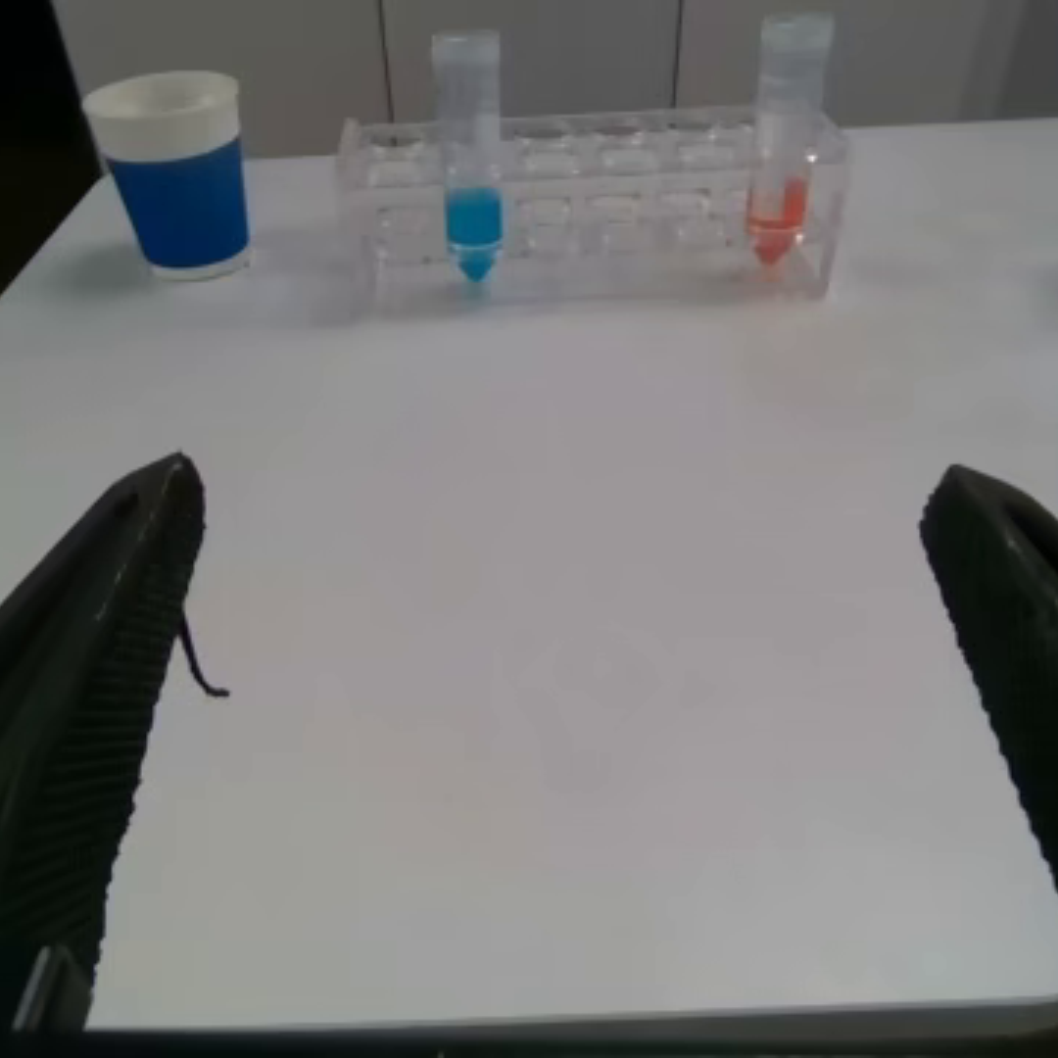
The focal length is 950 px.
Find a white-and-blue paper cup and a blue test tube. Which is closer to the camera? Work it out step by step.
White-and-blue paper cup: pixel (168, 130), depth: about 46.3 cm
Blue test tube: pixel (462, 48), depth: about 41.8 cm
Comparison: 41.8 < 46.3
Closer to the camera: blue test tube
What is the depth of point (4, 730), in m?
0.079
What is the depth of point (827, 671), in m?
0.290
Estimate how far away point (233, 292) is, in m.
0.506
